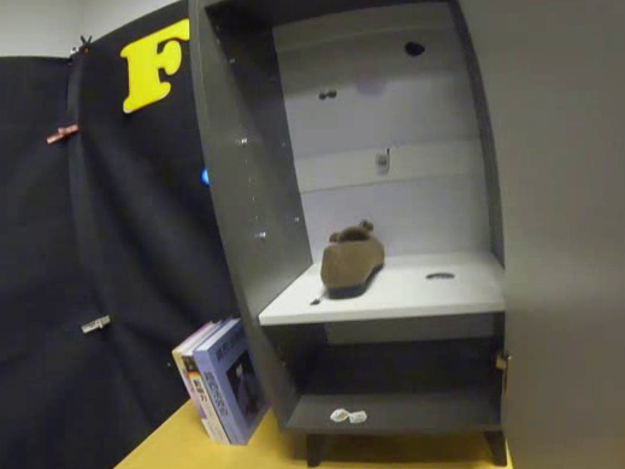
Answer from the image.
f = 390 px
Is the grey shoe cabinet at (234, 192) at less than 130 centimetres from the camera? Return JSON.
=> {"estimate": true}
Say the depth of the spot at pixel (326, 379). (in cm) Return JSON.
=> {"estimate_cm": 65.0}
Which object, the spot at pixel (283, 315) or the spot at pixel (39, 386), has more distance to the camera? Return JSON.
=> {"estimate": "spot at pixel (39, 386)"}
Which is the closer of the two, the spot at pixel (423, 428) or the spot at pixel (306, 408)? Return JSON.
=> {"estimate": "spot at pixel (423, 428)"}
